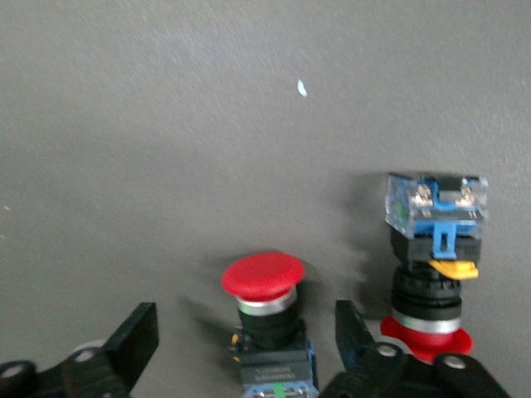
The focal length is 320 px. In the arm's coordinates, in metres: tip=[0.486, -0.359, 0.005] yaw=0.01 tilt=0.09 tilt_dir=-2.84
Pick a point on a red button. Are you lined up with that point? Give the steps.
Red button: pixel (266, 311)
Going straight down, the gripper lands at: (247, 324)
Error right in the picture ≈ 0.011 m
Error up in the picture ≈ 0.015 m
Picture right, in the arm's axes = (cos(yaw), sin(yaw)) = (cos(0.01), sin(0.01)) = (1.000, 0.010)
Picture up, in the arm's axes = (-sin(yaw), cos(yaw)) = (-0.010, 1.000)
Move = error right · picture right + error up · picture up = 0.011 · (1.000, 0.010) + 0.015 · (-0.010, 1.000) = (0.011, 0.015) m
Target = tip + move = (0.486, -0.359) + (0.011, 0.015) = (0.497, -0.344) m
Distance to move = √(0.011² + 0.015²) = 0.019 m
Lined up (within 0.02 m)? 0.019 < 0.02, so yes
